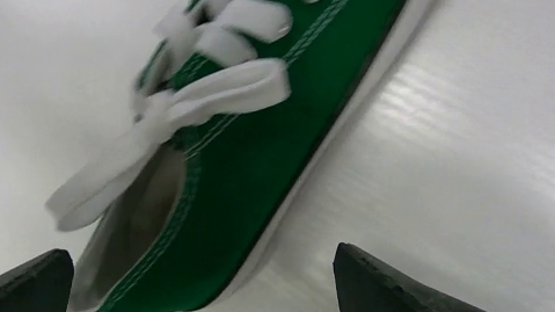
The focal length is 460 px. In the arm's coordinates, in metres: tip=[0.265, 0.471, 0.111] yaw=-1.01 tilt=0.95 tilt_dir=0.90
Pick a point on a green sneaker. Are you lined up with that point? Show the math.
Green sneaker: pixel (304, 8)
Where the gripper would land if lowered vertically: (256, 243)
Error right in the image ≈ 0.027 m
Error up in the image ≈ 0.087 m
Image right, in the arm's axes = (cos(yaw), sin(yaw)) = (cos(-1.01), sin(-1.01)) = (0.532, -0.847)
Image up, in the arm's axes = (-sin(yaw), cos(yaw)) = (0.847, 0.532)
Move = error right × image right + error up × image up = 0.027 × (0.532, -0.847) + 0.087 × (0.847, 0.532) = (0.088, 0.023) m
New position = tip + move = (0.265, 0.471) + (0.088, 0.023) = (0.353, 0.494) m
Distance to move = √(0.088² + 0.023²) = 0.091 m
Lined up (within 0.02 m)? 0.091 ≥ 0.02, so no
